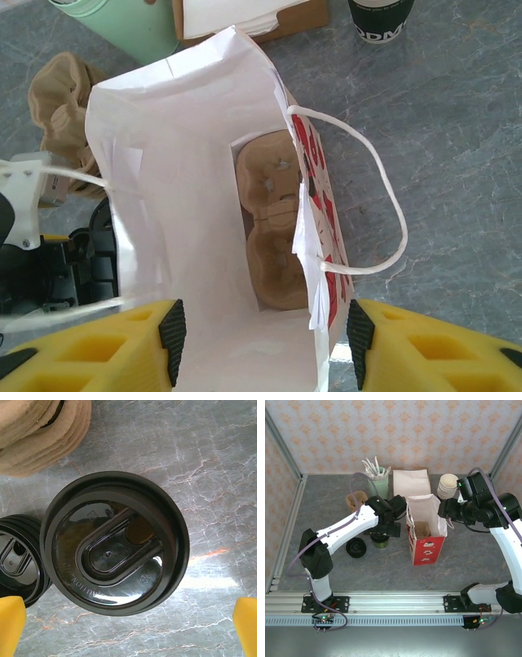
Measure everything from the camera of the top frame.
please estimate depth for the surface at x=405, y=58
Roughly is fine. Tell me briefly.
The depth is 0.40m.
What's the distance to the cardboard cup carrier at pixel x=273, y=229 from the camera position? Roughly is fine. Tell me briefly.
It's roughly 0.40m from the lens.
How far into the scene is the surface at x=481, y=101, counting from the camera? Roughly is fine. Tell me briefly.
Looks like 0.37m.
